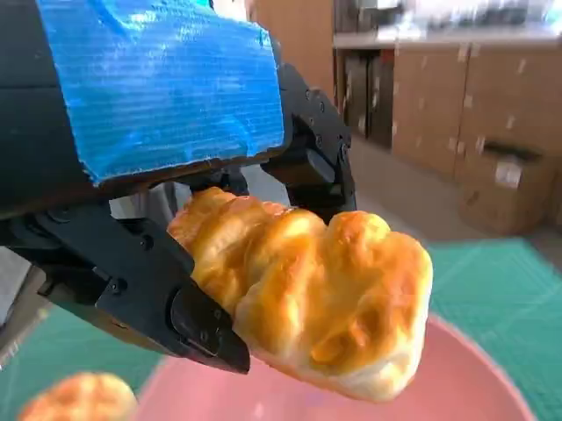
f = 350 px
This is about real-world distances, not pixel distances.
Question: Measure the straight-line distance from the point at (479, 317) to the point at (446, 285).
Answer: Looks like 5.1 centimetres.

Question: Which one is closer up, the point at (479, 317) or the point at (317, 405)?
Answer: I'd say the point at (317, 405).

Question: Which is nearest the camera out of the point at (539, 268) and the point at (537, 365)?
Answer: The point at (537, 365) is closest.

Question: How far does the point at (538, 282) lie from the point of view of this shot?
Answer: The depth is 35.8 centimetres.

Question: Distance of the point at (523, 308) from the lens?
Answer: Depth: 32.8 centimetres.

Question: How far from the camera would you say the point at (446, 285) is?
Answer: It's roughly 36.9 centimetres from the lens.

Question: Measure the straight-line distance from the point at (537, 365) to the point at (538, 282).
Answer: Somewhere around 11.5 centimetres.

